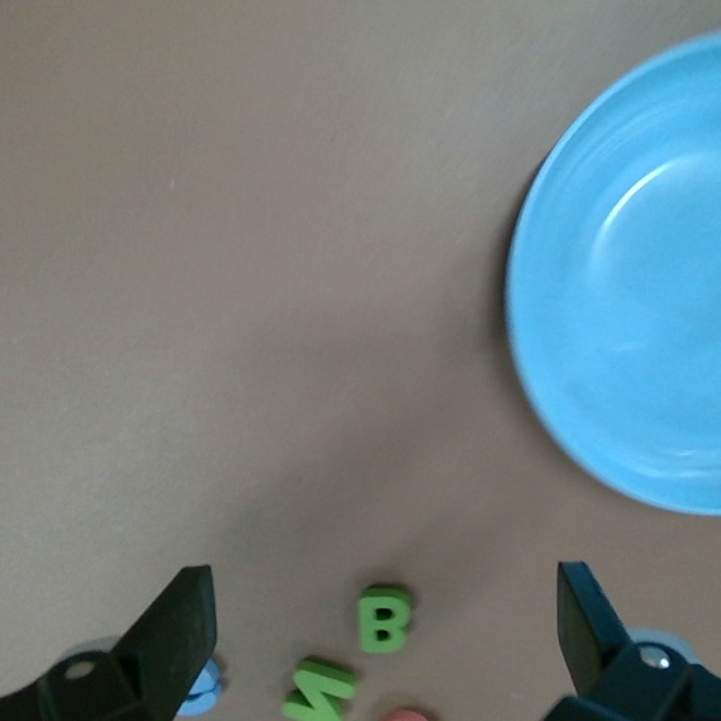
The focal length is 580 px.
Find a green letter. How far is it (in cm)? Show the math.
Location: (385, 607)
Opposite edges: (359, 620), (409, 620)
Size in pixels = 409 − 359 = 50 px
Physical size ≈ 2.5 cm
Depth = focal length × physical size / size in pixels = 580 × 2.5 / 50 = 29.0 cm
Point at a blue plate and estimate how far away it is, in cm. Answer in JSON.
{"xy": [706, 266], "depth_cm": 25.6}
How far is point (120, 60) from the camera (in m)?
0.248
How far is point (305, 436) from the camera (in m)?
0.278
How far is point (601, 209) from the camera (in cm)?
25.2
